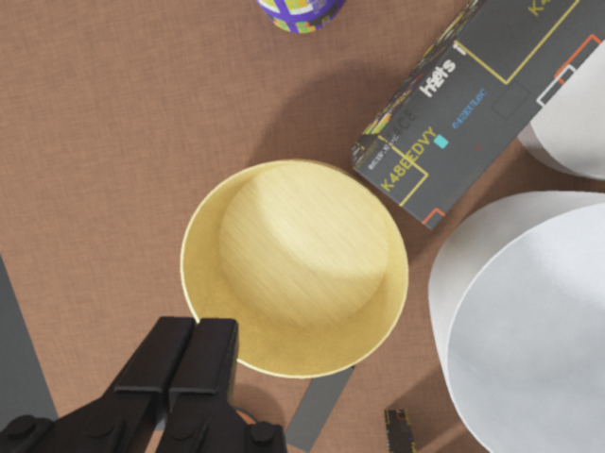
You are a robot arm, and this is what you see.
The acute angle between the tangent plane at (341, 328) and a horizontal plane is 81 degrees.
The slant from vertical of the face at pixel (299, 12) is 0 degrees.
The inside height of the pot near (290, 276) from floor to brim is 2.8 in.
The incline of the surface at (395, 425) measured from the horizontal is 90 degrees.
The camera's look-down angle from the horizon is 75 degrees.
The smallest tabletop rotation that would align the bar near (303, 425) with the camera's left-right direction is 67 degrees.
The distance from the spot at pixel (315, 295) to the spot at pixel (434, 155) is 9.7 in.
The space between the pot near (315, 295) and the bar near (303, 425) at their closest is 1.2 in.
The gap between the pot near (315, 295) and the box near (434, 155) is 0.5 in.
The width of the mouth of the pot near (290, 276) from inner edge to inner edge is 6.6 in.
